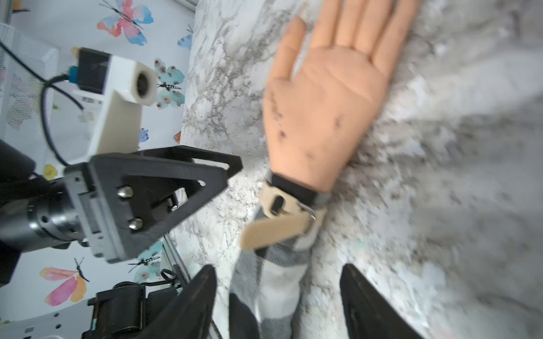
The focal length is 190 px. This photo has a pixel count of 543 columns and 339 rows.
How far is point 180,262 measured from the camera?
0.477 m

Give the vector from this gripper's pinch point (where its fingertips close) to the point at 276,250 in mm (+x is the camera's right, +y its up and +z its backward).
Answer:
(2, -1, -32)

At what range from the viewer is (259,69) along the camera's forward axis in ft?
0.874

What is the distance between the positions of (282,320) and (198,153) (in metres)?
0.157

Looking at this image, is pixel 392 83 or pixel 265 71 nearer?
pixel 392 83

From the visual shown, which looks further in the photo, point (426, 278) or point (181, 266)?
point (181, 266)

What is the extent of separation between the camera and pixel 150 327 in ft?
0.200

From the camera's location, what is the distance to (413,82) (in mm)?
119

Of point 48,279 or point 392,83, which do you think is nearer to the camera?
point 392,83

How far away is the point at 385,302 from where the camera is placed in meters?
0.071

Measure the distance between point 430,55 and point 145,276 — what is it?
0.851 meters

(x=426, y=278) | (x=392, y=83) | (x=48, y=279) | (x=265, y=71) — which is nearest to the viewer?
(x=426, y=278)

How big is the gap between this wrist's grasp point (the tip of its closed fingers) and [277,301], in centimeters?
5.1

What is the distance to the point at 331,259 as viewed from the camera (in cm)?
15.1

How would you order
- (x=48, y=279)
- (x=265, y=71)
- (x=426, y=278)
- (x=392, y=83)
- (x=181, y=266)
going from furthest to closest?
(x=48, y=279), (x=181, y=266), (x=265, y=71), (x=392, y=83), (x=426, y=278)

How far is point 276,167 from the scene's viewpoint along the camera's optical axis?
139 millimetres

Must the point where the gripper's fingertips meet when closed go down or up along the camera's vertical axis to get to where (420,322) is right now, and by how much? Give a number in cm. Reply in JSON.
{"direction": "down", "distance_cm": 2.9}

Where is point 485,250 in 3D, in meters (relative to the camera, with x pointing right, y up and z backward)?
(0.100, -0.036, -0.089)

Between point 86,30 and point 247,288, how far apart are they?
2.507ft

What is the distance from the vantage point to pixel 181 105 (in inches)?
26.61

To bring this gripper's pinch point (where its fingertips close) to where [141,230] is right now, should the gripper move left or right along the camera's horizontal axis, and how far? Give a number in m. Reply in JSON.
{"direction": "left", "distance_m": 0.085}

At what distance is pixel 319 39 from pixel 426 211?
0.408 feet

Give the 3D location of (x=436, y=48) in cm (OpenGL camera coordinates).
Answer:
(9.6, 6.5, -11.1)

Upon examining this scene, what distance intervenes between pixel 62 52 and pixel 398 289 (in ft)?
2.682

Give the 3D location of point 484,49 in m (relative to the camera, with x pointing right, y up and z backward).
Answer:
(0.107, 0.056, -0.095)

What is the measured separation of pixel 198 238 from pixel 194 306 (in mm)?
357

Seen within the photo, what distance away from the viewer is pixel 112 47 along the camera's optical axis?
0.558m
